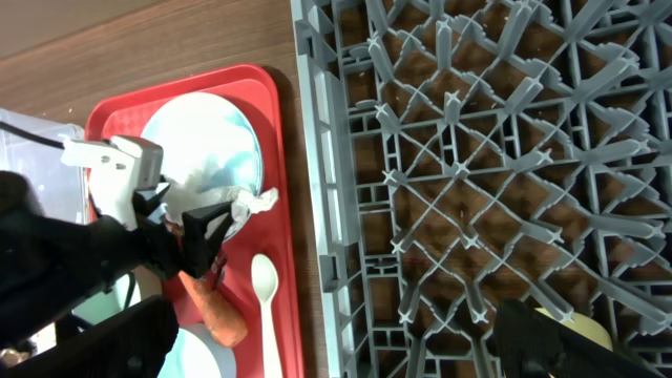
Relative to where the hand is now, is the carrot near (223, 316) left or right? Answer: left
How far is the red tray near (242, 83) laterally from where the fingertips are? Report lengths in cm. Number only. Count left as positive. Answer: 10.9
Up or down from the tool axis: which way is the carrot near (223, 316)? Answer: down
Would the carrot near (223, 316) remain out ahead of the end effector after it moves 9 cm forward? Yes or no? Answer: Yes
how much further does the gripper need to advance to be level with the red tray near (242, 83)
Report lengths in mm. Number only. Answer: 345
